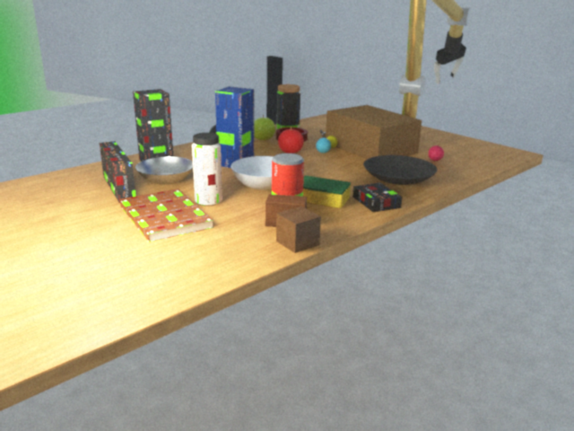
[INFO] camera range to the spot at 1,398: 65.7 centimetres
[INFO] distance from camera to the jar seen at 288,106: 169.8 centimetres
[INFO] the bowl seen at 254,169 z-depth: 134.6 centimetres
